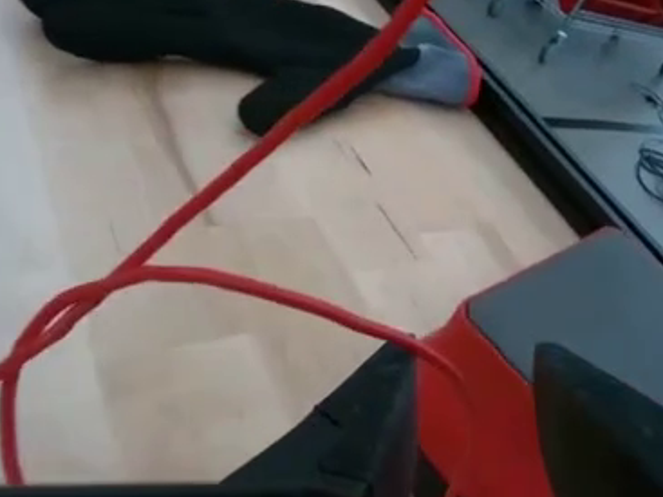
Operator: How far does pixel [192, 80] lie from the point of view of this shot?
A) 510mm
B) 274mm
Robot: B
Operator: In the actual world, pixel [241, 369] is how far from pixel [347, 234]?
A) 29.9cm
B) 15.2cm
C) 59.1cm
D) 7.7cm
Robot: D
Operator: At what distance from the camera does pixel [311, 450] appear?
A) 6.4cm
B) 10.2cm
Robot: A
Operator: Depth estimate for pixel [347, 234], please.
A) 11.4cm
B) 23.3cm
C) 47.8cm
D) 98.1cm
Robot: B
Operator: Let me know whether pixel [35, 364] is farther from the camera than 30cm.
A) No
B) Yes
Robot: A
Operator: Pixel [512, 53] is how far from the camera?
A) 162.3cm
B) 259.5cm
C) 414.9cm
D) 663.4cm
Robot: B
